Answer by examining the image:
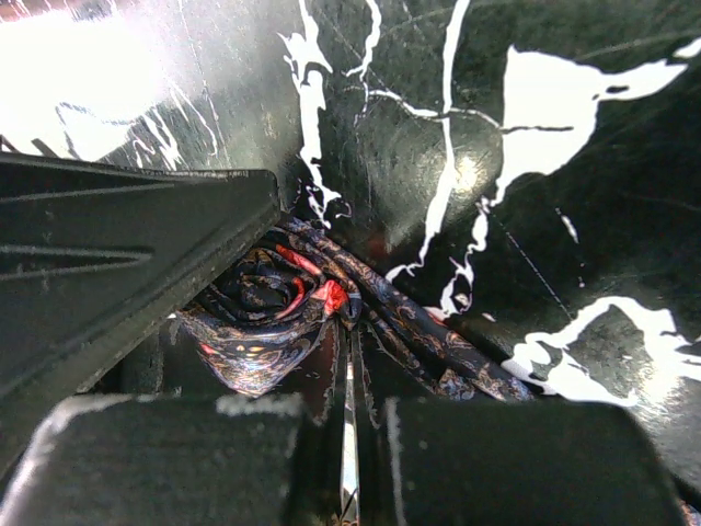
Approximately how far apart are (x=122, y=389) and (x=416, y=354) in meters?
0.13

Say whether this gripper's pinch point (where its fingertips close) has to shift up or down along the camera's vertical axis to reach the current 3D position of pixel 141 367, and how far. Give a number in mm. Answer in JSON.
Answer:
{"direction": "down", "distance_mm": 22}

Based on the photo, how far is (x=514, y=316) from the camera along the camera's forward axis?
9.1 cm

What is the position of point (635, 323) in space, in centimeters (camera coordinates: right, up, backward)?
(4.6, -0.9, -7.0)

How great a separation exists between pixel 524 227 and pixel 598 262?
0.01 metres

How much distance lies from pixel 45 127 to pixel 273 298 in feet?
1.31

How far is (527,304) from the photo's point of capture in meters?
0.09

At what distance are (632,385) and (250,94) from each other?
4.14 inches

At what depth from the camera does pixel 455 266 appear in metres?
0.09

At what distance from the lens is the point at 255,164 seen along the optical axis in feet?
0.43

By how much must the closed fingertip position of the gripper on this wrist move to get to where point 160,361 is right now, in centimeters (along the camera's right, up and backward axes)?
(-7.9, -1.9, -2.7)

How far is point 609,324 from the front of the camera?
0.07m

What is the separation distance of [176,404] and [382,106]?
62mm

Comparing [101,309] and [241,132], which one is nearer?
[101,309]

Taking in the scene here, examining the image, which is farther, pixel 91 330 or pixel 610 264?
pixel 91 330

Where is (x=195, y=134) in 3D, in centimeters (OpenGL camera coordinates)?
(-5.6, 4.7, -15.0)

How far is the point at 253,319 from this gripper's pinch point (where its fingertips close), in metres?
0.04

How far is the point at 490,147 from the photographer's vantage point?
2.63 inches

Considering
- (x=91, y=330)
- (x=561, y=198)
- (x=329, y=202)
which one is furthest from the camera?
(x=329, y=202)

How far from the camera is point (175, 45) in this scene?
4.56 inches

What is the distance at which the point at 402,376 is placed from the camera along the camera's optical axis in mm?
91

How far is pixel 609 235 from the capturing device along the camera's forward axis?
6.2cm

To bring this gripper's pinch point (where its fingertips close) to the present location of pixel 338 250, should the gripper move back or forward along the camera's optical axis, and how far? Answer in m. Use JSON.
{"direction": "back", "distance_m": 0.023}

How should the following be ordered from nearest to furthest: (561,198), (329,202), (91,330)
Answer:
(561,198)
(91,330)
(329,202)

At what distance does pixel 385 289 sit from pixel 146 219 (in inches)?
2.47

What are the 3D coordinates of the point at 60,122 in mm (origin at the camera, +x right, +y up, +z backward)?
(-225, 111, -324)

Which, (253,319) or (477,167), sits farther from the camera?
(253,319)
